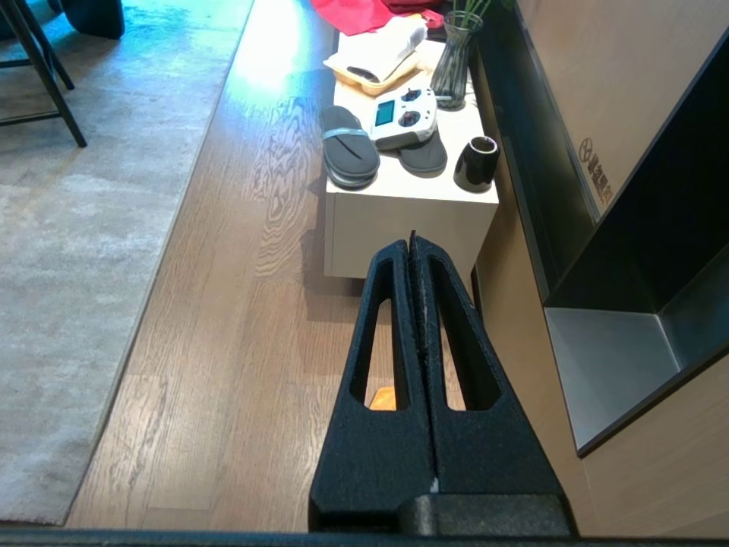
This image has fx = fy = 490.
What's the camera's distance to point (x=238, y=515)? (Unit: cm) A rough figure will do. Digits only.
102
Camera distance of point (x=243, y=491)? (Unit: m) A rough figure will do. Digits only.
1.05
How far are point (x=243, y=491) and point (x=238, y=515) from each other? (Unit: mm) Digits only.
49
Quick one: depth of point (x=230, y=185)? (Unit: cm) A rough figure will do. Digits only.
161
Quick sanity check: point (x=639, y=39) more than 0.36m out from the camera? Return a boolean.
true
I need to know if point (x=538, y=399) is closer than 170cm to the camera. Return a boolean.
true
